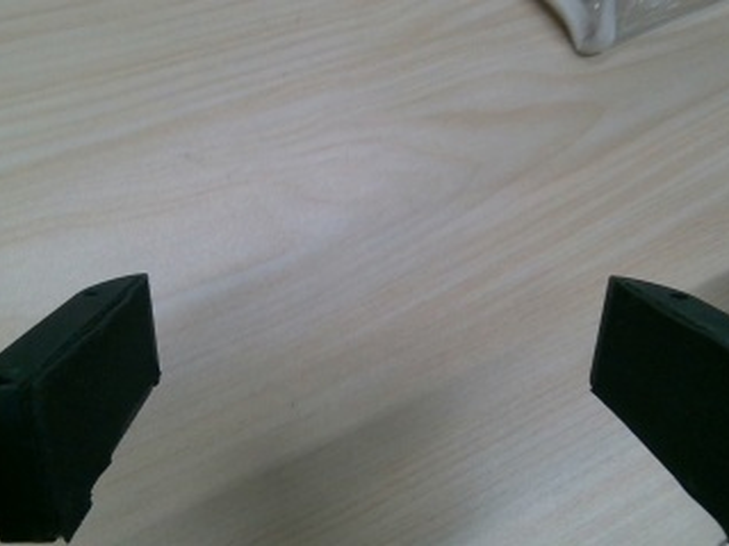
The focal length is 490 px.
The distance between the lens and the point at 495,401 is 6 inches.
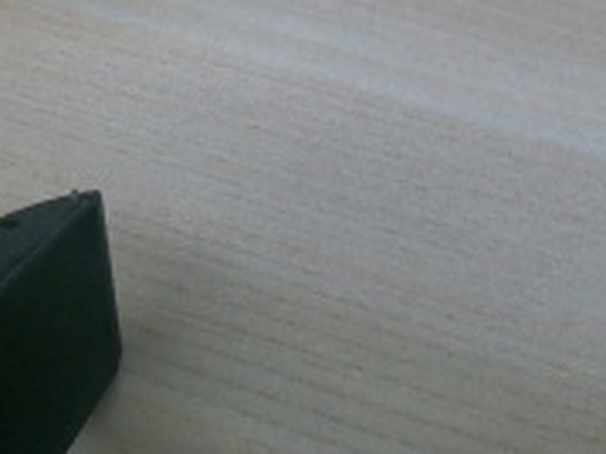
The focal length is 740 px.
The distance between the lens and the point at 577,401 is 4 inches.
